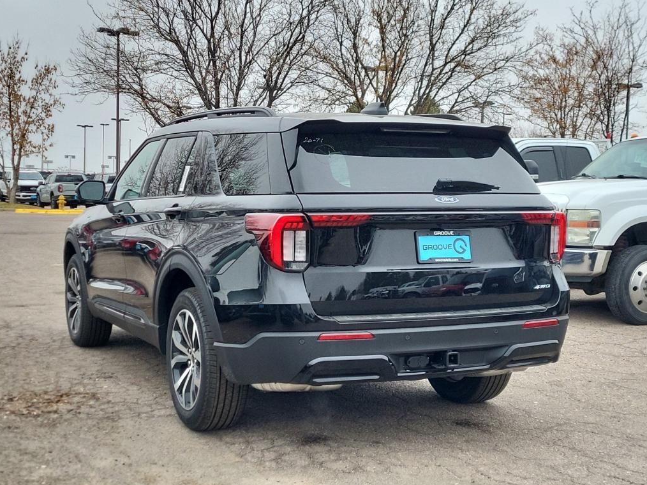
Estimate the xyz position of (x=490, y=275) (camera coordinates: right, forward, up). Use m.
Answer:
(0.85, 4.23, -0.16)

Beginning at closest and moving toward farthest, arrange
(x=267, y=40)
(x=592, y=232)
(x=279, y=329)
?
(x=279, y=329), (x=592, y=232), (x=267, y=40)

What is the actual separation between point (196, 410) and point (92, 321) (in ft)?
8.44

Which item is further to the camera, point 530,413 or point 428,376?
point 530,413

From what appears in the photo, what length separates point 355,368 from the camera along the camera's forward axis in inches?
154

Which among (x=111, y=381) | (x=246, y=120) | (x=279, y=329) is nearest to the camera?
(x=279, y=329)

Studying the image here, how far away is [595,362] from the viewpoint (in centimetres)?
657

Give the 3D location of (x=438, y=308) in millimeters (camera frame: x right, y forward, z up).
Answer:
(565, 4112, -323)

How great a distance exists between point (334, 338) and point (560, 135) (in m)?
33.9

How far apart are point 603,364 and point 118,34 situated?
79.4 feet

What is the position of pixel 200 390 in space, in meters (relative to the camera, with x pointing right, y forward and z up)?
(-0.64, 4.37, -0.77)

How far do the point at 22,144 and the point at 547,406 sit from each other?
38.8 m

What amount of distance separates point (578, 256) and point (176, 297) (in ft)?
15.4

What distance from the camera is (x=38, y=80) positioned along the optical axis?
1619 inches

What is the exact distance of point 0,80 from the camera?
40.5 m

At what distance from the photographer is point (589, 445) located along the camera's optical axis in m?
4.42

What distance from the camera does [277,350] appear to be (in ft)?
12.8

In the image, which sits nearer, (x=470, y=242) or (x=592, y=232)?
(x=470, y=242)

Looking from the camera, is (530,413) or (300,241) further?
(530,413)

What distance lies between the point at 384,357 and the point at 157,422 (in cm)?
153

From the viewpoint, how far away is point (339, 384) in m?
3.97

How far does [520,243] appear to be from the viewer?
4377 millimetres

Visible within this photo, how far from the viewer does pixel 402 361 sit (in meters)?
4.03
